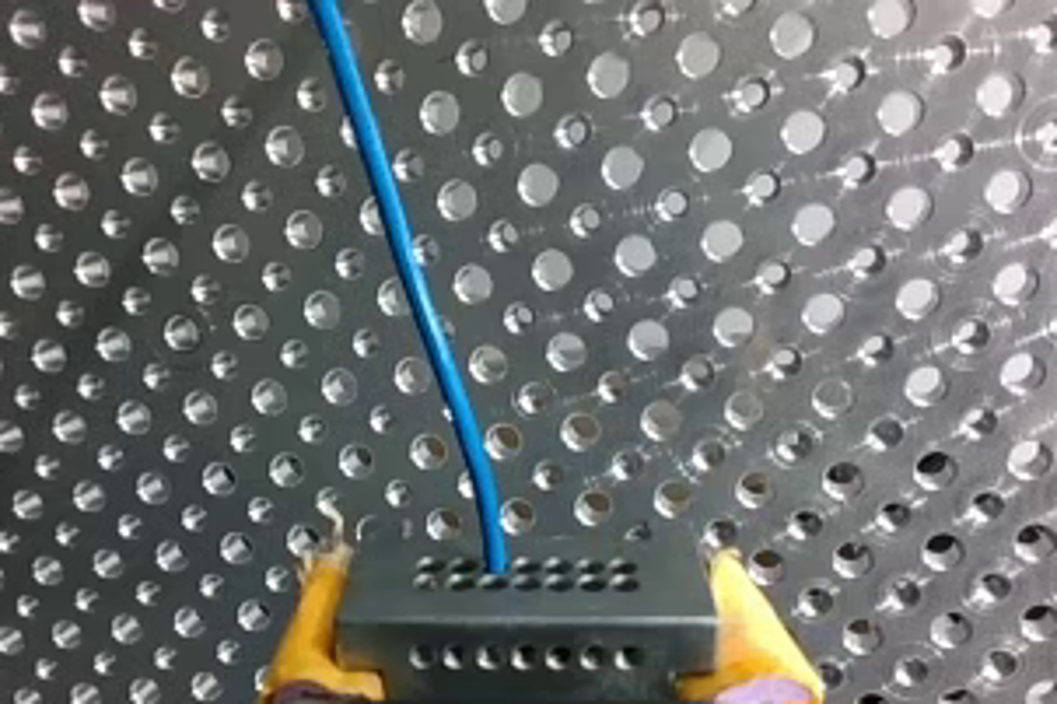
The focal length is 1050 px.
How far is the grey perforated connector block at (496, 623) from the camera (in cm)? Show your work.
True size: about 4.0 cm
Opposite edges: (340, 626), (715, 620)
Size in pixels = sqrt((715 - 340)^2 + (626 - 620)^2) = 375 px
Depth = focal length * true size / size in pixels = 1050 * 4.0 / 375 = 11.2 cm
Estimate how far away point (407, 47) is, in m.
0.245
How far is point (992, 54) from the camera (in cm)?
22.0
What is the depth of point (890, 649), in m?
0.259
